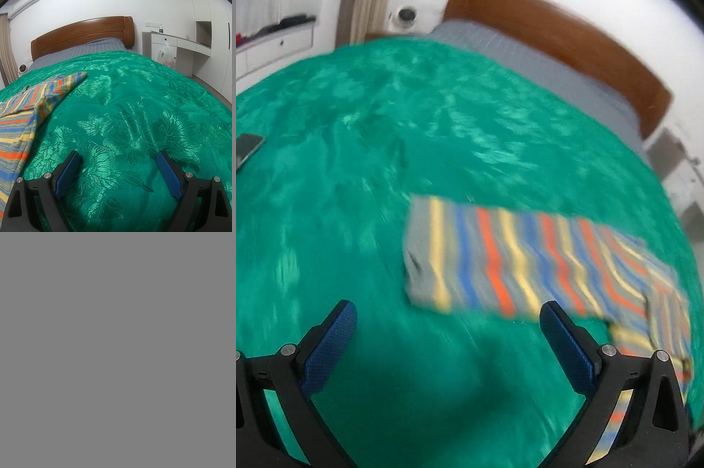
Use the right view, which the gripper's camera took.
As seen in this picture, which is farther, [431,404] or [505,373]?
[505,373]

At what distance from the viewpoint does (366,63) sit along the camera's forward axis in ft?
1.19

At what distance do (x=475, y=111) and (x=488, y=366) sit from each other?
15.28 inches

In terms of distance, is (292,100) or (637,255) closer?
(292,100)

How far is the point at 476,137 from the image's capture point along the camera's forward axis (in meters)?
0.30

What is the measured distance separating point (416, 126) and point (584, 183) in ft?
0.97

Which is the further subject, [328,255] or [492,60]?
[492,60]

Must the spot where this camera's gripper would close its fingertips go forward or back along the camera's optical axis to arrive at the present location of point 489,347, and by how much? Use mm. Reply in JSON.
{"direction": "forward", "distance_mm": 30}

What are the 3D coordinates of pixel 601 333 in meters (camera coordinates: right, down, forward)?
(0.152, 0.110, 0.201)

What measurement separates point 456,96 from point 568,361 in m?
0.44

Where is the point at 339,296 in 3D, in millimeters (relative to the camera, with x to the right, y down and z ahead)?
(-95, 46, 138)

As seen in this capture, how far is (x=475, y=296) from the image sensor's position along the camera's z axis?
6.93 inches

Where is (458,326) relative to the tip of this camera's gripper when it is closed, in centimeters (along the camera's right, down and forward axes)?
(0.6, 3.3, 3.1)

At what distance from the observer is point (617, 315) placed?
216mm

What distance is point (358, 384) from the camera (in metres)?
0.11

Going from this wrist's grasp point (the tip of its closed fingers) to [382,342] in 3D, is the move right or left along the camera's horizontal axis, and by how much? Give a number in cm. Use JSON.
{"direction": "left", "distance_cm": 4.6}

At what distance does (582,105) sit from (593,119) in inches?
7.69

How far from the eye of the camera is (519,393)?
14.4 cm

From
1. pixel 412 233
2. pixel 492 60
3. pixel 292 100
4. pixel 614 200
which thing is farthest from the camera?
pixel 492 60

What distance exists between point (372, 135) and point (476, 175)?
13.8 cm

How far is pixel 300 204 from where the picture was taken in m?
0.16

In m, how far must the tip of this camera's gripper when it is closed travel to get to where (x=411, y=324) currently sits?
0.04

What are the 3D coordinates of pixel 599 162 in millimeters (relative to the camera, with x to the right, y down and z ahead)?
(330, -180, 470)

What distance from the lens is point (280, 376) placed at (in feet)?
0.13

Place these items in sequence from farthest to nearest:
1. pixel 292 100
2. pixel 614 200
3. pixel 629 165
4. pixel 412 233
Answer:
1. pixel 629 165
2. pixel 614 200
3. pixel 292 100
4. pixel 412 233

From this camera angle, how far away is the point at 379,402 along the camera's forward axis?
10.9 cm

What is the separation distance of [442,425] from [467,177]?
0.795 ft
